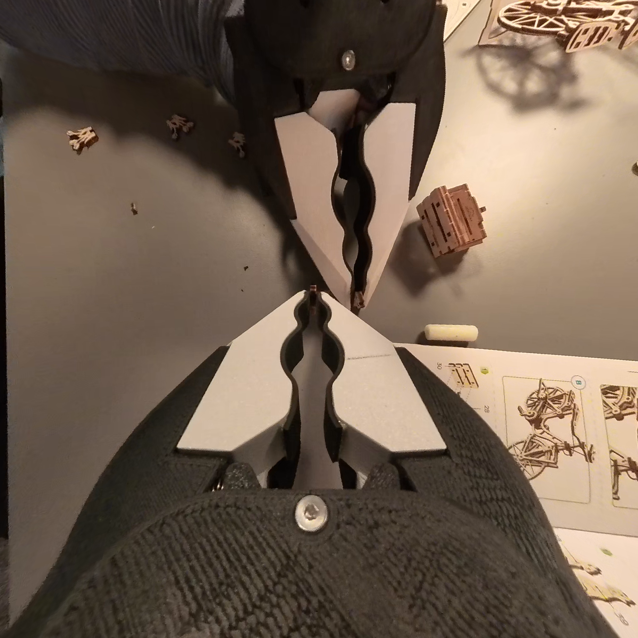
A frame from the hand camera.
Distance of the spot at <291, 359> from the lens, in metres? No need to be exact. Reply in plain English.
Maybe 0.10 metres.

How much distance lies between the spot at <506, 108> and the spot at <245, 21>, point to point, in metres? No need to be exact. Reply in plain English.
About 0.20 metres apart.

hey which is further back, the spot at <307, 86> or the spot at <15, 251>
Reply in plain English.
The spot at <15, 251> lies farther out.

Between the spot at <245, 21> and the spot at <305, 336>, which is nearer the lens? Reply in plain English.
It looks like the spot at <245, 21> is nearer.

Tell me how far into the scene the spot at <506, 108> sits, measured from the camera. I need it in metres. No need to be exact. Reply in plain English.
I'd say 0.21 metres.

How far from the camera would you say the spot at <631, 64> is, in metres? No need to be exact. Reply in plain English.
Somewhere near 0.22 metres.

